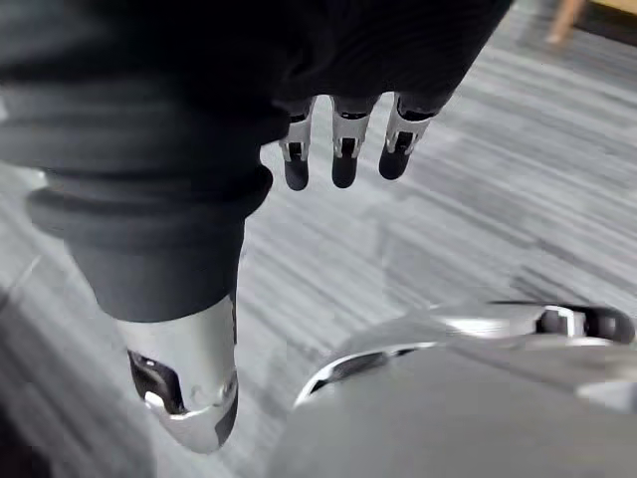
[request] Which one's nearer, the point at (365,244) or the point at (454,403)? Reply in plain English.
[reply] It looks like the point at (454,403) is nearer.
[request] which one closer to camera, the point at (330,290) or the point at (371,455)? Reply in plain English.
[reply] The point at (371,455) is closer to the camera.
[request] How far away does the point at (319,33) sit from the point where this was shot? Reply in plain English.
[reply] The point at (319,33) sits about 5.8 cm away.
[request] Find the distance between the point at (365,244) and the point at (454,403). Reply in plain English.
[reply] My estimate is 52.5 cm.
[request] closer one? the point at (115,309) / the point at (343,266)
Reply in plain English.
[reply] Closer: the point at (115,309)
